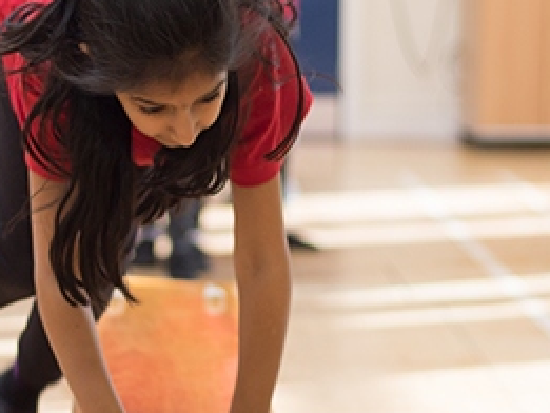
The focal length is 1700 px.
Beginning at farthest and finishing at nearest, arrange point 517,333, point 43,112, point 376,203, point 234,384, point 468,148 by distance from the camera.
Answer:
point 468,148
point 376,203
point 517,333
point 234,384
point 43,112

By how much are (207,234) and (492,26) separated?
2.94 metres

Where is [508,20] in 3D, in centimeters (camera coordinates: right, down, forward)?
(103, -82, 754)

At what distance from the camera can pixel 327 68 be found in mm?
8120

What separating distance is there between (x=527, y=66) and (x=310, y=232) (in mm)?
2795

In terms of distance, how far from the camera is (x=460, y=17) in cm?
795

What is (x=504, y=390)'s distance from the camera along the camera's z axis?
321 centimetres

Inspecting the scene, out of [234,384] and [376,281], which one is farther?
[376,281]

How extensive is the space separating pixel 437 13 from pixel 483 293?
12.9 feet

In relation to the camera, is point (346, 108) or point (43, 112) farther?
point (346, 108)

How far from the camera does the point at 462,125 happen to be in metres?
7.98

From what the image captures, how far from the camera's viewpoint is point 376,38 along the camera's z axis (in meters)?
7.96

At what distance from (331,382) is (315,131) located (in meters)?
4.78

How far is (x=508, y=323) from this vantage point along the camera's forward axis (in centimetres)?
383

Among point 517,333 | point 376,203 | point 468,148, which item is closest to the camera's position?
point 517,333

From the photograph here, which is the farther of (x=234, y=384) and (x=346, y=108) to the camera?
(x=346, y=108)

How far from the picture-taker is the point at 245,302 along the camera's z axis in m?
1.95

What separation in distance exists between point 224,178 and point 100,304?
31cm

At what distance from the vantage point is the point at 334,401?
309 centimetres

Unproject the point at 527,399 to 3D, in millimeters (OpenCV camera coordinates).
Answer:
(459, 350, 3143)

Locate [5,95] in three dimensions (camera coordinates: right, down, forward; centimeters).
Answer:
(-33, -14, 207)

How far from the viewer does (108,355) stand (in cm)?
242

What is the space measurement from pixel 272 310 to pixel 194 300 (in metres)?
0.84
